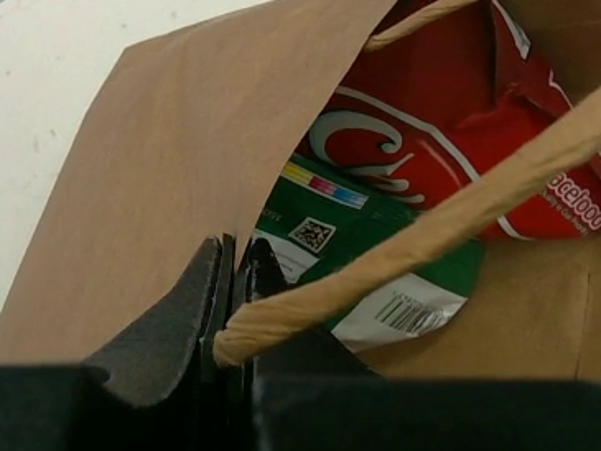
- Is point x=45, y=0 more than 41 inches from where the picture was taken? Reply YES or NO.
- NO.
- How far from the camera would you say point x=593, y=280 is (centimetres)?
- 30.8 centimetres.
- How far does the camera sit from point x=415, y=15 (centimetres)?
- I'd estimate 20.6 centimetres.
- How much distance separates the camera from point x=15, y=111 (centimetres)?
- It's roughly 51.3 centimetres from the lens.
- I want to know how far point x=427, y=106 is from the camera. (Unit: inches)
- Approximately 9.5 inches.
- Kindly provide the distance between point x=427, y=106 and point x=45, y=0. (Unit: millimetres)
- I'd say 438 millimetres.
